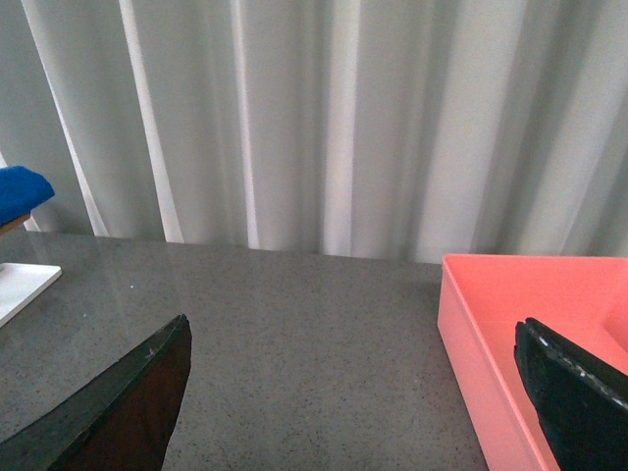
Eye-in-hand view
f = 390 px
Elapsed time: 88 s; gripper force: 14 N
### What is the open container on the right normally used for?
It is normally used for holding or storing things.

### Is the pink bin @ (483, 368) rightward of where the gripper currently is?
yes

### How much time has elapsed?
88 s

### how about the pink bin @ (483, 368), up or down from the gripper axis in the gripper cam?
down

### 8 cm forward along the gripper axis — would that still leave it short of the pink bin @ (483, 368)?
yes

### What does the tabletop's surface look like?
It has a fine, speckled texture.

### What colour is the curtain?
Light grey

